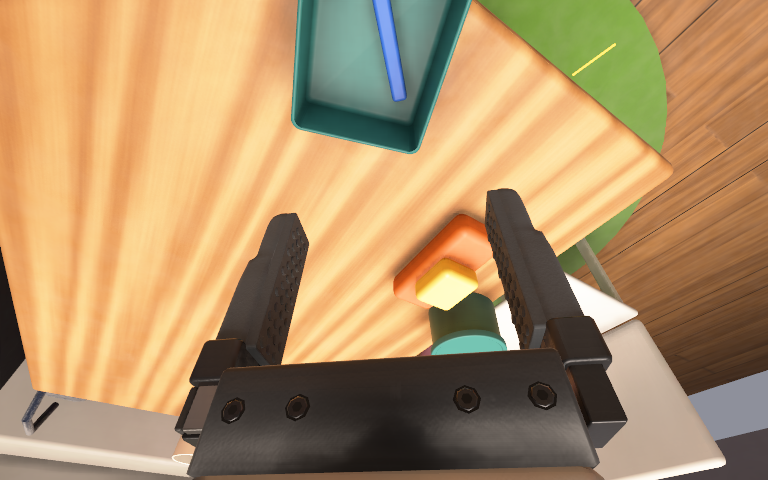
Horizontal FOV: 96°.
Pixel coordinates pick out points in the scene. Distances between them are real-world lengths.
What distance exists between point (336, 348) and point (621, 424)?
56.0 cm

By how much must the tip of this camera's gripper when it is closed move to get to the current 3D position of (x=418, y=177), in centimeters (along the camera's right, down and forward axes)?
(3.2, -5.5, 21.8)

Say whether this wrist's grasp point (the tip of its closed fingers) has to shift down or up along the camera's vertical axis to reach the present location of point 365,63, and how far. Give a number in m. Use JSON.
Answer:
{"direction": "up", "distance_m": 0.130}

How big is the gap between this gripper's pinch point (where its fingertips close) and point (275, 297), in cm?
5.1

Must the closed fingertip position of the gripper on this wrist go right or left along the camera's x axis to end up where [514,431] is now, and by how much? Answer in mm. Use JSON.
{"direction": "right", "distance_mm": 19}

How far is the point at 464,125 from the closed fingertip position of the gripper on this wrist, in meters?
0.21

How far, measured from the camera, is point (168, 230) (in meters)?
0.40

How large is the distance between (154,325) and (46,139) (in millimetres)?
321

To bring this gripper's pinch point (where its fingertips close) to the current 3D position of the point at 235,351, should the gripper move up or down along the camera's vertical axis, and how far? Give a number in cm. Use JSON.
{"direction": "down", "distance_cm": 3.6}

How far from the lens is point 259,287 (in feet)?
0.34

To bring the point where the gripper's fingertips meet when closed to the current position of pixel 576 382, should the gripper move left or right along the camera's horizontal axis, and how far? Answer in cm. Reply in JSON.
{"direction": "right", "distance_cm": 3.7}

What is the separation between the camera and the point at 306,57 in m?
0.26

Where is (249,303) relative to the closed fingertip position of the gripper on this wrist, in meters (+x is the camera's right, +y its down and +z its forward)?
(-0.041, 0.026, -0.032)

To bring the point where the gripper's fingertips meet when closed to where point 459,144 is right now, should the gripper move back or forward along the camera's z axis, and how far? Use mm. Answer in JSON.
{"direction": "forward", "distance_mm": 192}

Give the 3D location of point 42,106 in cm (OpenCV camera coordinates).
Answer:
(-29.7, -11.6, 29.9)

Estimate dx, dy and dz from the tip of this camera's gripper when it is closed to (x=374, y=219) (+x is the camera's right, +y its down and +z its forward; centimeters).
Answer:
(-1.4, -1.5, 25.7)

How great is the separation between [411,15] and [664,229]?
1.27 m

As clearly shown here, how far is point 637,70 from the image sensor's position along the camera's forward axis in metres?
0.78

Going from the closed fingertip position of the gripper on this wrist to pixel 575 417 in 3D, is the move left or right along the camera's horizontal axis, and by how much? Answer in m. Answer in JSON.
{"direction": "right", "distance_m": 0.029}

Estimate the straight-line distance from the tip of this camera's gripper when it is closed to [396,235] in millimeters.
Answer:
274
